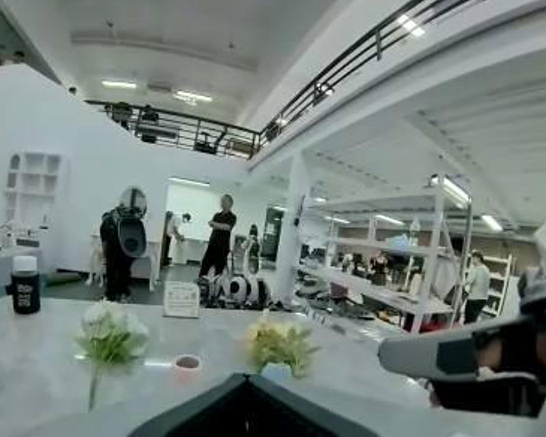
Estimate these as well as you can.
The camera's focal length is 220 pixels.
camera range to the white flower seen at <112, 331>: 0.33 m
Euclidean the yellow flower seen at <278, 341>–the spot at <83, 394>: 0.41 m
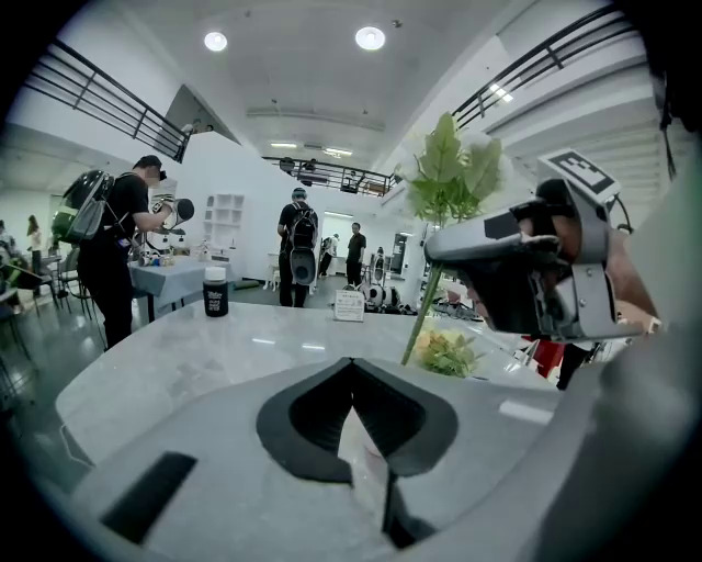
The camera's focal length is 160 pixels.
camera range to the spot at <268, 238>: 3.22 m
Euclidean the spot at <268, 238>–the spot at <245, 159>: 1.88 m
